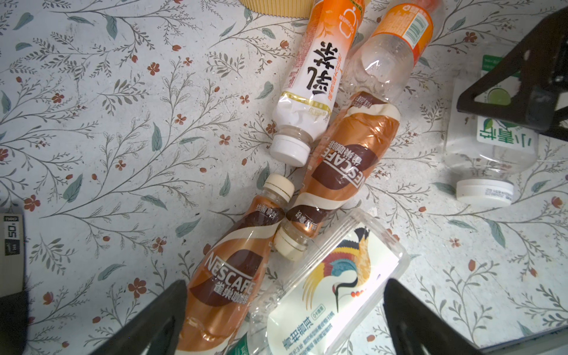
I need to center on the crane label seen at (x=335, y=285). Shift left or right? right
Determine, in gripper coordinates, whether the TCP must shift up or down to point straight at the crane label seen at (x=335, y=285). down
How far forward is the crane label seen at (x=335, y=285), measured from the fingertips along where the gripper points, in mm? about 41 mm
